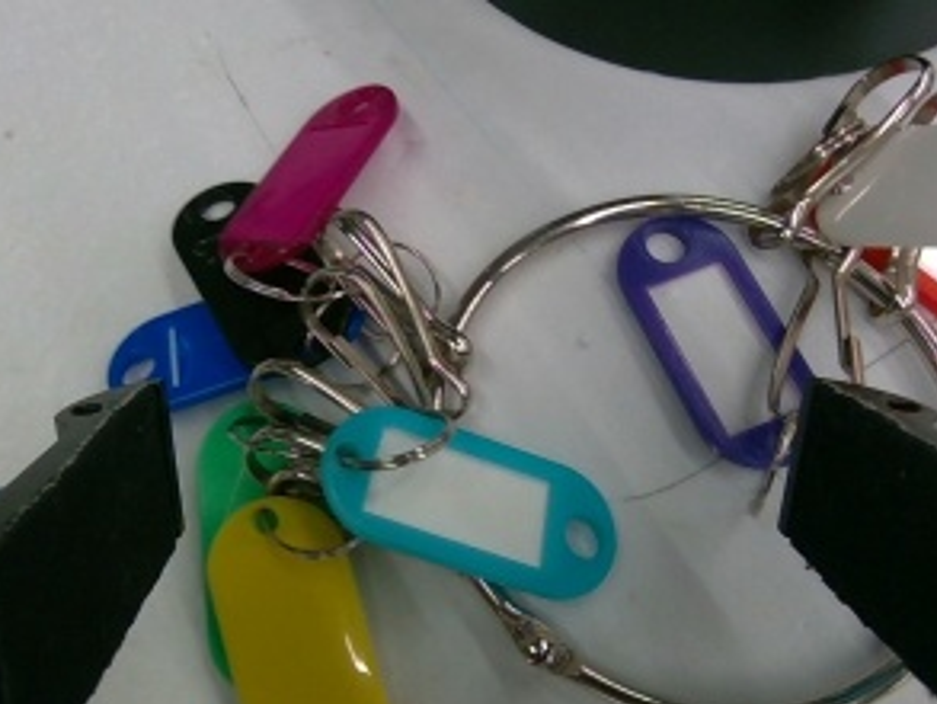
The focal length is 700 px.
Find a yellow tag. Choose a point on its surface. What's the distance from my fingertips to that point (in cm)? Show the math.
Where the fingertips would meet: at (460, 423), depth: about 11.2 cm
Yellow tag: at (286, 596), depth: about 10.4 cm
Ahead = object depth - fingertip depth = 10.4 - 11.2 = -0.8 cm
Right of the fingertips: about -2.7 cm
Down from the fingertips: about 2.6 cm
Straight-line distance = sqrt(ahead^2 + right^2 + down^2) = sqrt((-0.8)^2 + (-2.7)^2 + 2.6^2) = 3.8 cm
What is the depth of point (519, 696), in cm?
10.8
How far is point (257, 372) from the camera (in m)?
0.117
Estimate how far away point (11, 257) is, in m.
0.139
